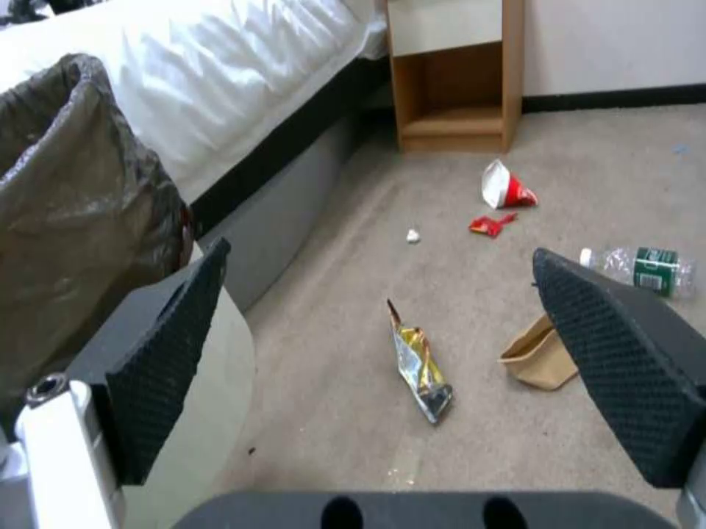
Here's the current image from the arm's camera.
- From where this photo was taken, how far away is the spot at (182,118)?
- ~0.654 meters
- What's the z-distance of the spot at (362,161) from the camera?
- ~1.393 meters
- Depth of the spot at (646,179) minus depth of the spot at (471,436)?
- ~0.360 meters
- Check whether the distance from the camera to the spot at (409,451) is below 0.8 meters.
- Yes
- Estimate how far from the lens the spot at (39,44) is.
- ~0.511 meters
